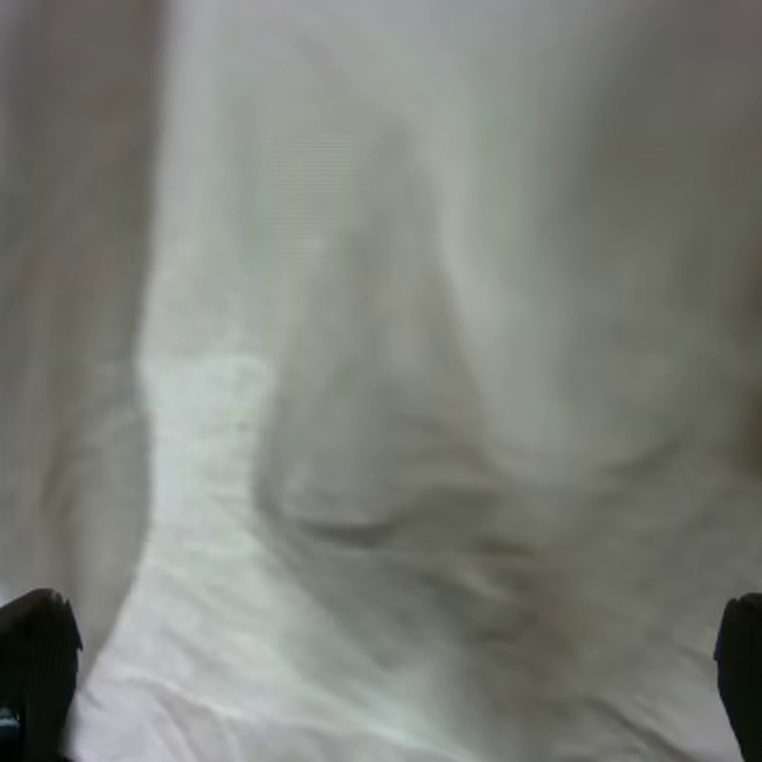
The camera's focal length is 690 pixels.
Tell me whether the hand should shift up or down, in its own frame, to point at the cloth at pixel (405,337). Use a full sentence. To aim directly at the cloth at pixel (405,337), the end effector must shift, in its own frame, up.
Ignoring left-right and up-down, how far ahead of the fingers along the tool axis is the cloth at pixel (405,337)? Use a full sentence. Depth-wise, along the approach, the cloth at pixel (405,337) lies in front of the fingers by 5.5 cm.
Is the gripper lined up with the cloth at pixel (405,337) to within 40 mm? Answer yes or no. yes
